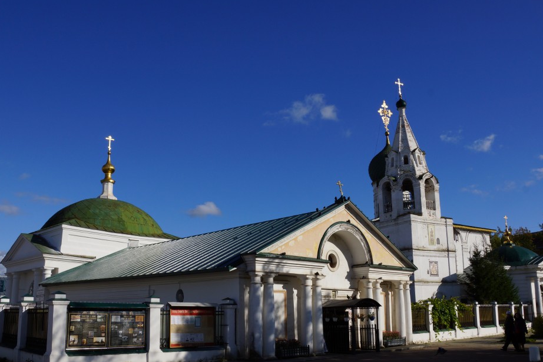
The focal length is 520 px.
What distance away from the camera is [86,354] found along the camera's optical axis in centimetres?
1476

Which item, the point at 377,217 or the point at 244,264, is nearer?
the point at 244,264

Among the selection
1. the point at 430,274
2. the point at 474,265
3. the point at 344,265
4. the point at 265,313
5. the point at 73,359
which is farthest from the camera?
the point at 430,274

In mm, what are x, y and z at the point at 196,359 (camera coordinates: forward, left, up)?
(16672, 2447, -5837)

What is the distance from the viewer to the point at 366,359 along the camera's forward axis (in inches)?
720

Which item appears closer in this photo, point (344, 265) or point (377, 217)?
point (344, 265)

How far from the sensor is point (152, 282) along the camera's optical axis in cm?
2146

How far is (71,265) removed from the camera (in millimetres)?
33781

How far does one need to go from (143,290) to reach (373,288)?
1007cm

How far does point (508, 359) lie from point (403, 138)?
3509cm

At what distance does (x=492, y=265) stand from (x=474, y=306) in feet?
29.4

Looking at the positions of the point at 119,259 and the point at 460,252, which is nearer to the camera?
the point at 119,259

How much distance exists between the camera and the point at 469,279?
39868mm

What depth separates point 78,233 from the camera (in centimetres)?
3437

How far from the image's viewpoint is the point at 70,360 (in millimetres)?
14411

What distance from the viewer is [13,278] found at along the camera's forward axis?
36.4m

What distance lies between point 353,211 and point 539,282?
24.4 metres

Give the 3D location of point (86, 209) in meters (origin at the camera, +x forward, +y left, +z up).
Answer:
(36.73, 13.15, -2.07)

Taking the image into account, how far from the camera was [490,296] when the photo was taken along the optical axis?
37.3 metres

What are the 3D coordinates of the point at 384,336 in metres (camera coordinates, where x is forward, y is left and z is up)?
(22.96, -5.05, -6.99)

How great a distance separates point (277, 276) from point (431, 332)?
420 inches

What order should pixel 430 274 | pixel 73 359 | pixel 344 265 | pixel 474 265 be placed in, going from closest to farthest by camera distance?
pixel 73 359 < pixel 344 265 < pixel 474 265 < pixel 430 274

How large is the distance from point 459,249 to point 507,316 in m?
36.5
